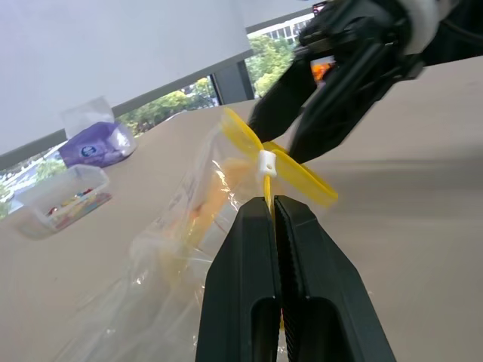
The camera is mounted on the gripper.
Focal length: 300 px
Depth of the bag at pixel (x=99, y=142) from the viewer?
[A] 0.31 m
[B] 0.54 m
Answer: B
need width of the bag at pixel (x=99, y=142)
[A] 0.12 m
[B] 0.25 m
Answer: A
